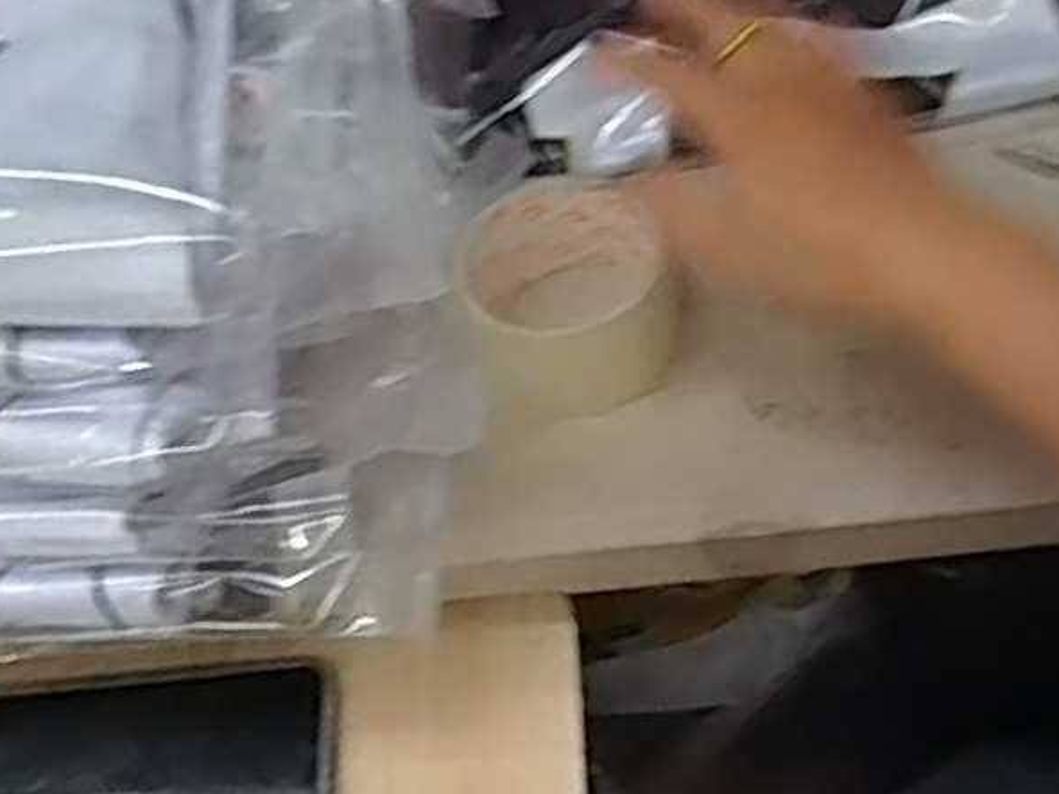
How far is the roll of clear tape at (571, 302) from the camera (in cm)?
49.6
